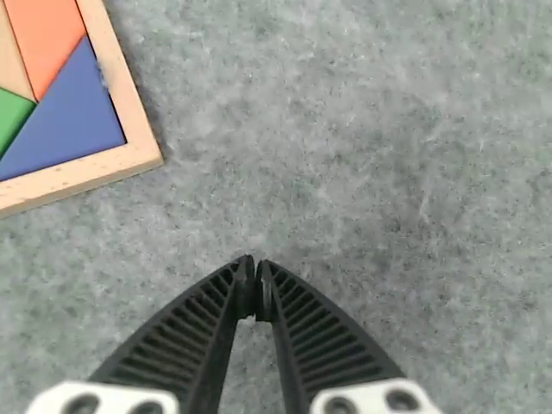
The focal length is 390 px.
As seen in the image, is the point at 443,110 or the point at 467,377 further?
the point at 443,110

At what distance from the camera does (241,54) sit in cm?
17.5

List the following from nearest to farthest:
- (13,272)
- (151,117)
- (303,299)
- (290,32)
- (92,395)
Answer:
1. (92,395)
2. (303,299)
3. (13,272)
4. (151,117)
5. (290,32)

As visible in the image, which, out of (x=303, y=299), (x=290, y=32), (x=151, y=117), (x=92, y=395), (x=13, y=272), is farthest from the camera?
(x=290, y=32)

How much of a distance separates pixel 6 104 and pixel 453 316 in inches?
7.58

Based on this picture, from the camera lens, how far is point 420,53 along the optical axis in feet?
0.625

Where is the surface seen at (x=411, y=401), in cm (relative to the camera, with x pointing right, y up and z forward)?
(2.4, -3.7, 7.5)

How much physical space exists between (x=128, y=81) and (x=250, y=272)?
0.091m

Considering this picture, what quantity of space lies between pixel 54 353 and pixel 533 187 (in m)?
0.211

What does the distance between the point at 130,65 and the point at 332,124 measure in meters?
0.090

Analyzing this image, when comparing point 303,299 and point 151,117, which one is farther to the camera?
point 151,117

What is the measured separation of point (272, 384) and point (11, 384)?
0.089 meters

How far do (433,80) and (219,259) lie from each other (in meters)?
0.131

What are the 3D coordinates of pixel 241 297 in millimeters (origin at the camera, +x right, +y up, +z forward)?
(-13, -27, 118)

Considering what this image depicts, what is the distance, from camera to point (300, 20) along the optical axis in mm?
184

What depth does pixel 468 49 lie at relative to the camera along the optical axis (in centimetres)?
19.6

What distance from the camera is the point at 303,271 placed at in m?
0.156

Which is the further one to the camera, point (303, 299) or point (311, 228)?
point (311, 228)

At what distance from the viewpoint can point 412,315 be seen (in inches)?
6.30

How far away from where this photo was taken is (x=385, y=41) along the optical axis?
0.189 meters

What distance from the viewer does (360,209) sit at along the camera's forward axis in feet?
0.546

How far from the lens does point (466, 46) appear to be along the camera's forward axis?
19.7 cm

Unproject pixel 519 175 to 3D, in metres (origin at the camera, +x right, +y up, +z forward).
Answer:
(0.110, 0.015, 0.184)
